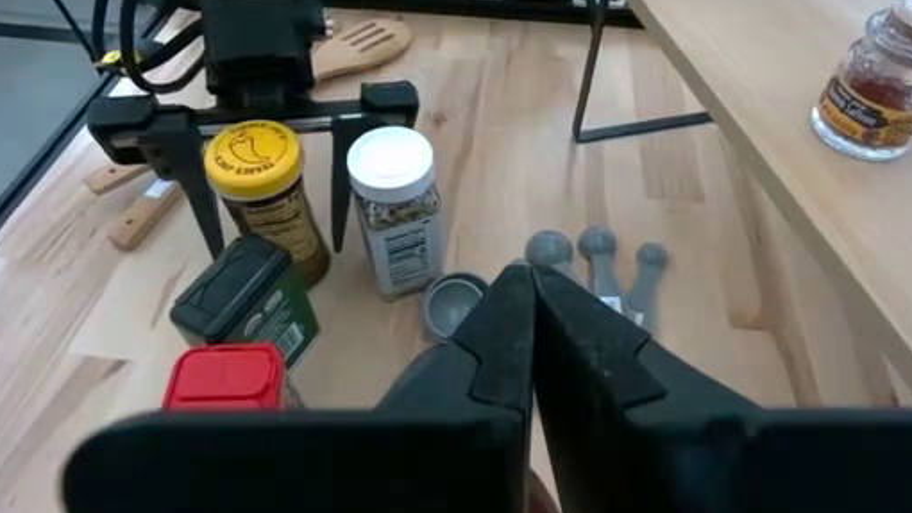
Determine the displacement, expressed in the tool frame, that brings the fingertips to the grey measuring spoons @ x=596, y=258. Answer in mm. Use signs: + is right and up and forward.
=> 70, -112, 249
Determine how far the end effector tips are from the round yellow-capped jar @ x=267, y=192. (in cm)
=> 21.6
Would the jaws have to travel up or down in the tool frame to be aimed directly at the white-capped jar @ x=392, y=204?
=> down
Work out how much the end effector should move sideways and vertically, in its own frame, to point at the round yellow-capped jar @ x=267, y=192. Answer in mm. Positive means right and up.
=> -115, -41
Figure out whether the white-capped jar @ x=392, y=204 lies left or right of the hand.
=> left
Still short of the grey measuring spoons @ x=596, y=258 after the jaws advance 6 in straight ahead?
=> Yes.
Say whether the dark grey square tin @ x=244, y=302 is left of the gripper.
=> Yes.
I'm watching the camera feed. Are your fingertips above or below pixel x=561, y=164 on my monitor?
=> Below.
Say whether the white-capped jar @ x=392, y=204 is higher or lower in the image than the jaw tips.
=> Higher.
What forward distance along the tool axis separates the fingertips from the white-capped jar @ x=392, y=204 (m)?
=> 0.186
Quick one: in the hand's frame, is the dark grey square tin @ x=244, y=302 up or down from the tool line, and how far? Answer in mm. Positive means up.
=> -86
